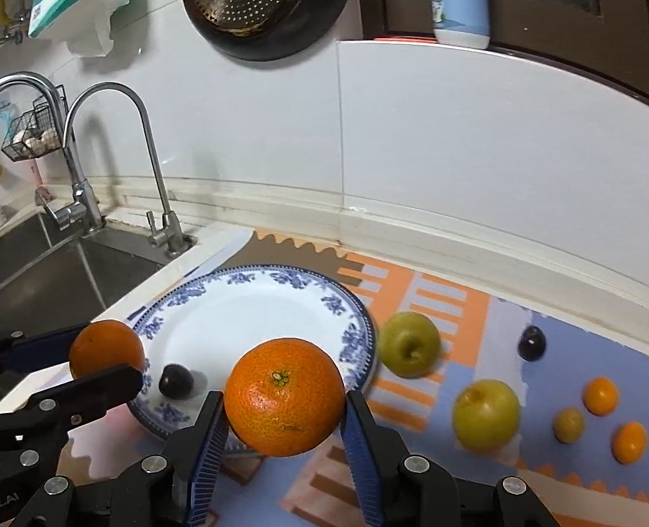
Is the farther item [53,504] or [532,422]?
[532,422]

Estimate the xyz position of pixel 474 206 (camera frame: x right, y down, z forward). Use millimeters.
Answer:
(162, -64, 340)

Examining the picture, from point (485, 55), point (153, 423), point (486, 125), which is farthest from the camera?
point (486, 125)

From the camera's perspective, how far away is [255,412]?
9.1cm

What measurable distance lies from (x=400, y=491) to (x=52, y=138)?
2.847 ft

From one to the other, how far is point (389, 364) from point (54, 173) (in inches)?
41.77

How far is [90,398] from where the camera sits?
10.5 cm

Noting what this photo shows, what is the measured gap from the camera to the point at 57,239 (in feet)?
1.814

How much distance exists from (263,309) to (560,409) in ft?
0.934

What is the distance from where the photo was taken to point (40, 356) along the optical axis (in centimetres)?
12.3

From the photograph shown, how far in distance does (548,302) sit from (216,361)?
351 millimetres

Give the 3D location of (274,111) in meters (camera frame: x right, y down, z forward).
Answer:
(-0.056, -0.189, 0.389)

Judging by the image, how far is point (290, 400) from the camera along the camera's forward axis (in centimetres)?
9.2

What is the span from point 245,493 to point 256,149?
395mm

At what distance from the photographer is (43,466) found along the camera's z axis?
0.203ft

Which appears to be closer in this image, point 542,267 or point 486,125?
point 486,125

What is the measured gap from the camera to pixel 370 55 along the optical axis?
305 mm

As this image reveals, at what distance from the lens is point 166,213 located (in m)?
0.431

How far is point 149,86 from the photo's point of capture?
0.444 m

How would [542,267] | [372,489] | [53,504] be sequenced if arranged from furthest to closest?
[542,267]
[372,489]
[53,504]

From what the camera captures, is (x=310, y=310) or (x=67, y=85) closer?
(x=310, y=310)

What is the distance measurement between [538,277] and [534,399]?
148 millimetres

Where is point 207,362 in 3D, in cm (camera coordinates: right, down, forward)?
(-9.6, 8.1, 26.2)
